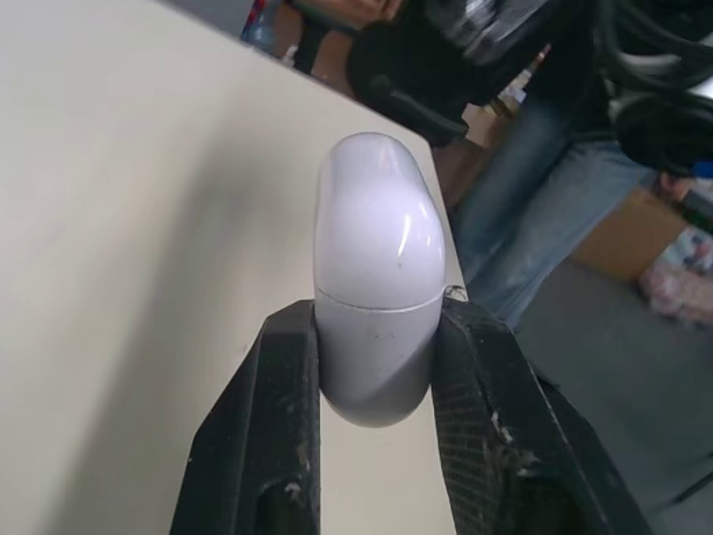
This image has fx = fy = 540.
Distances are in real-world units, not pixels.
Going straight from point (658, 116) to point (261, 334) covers 27 centimeters.
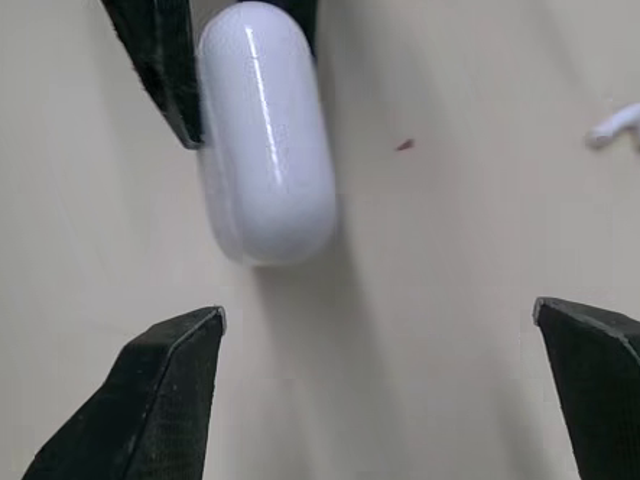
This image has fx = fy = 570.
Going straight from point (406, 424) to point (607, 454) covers 10 centimeters.
